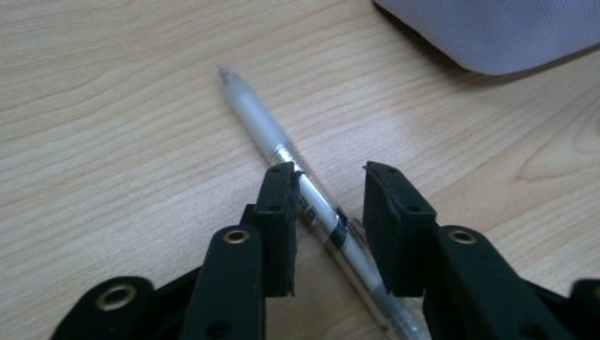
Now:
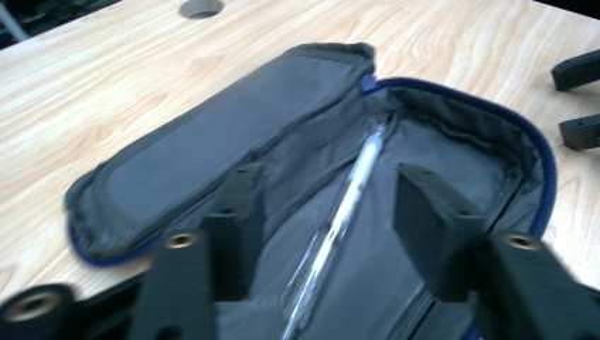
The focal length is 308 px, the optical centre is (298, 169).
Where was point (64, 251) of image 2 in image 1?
out of view
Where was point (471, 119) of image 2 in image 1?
out of view
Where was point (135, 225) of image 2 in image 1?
out of view
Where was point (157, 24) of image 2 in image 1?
out of view
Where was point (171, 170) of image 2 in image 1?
out of view
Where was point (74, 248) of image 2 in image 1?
out of view
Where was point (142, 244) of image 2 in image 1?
out of view
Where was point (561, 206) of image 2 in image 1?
out of view
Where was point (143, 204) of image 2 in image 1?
out of view
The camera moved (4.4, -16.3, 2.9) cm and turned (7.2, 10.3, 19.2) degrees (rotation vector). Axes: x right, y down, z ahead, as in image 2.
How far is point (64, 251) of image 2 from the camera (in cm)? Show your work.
Match in image 1: out of view, so can't triangulate
Estimated depth ≈ 18.3 cm
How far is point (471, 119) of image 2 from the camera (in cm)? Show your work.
Match in image 1: out of view, so can't triangulate
Estimated depth ≈ 19.2 cm
